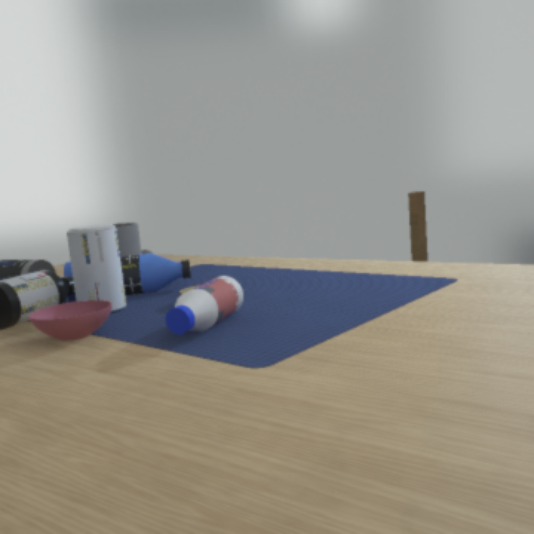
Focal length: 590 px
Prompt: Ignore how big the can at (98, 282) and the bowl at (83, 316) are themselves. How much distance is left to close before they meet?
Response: 5.3 cm.

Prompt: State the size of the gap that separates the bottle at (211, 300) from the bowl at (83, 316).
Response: 8.4 cm.

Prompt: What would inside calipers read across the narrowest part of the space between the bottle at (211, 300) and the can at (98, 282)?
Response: 14.7 cm.

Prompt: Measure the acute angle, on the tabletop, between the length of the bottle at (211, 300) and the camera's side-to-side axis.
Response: 70 deg.

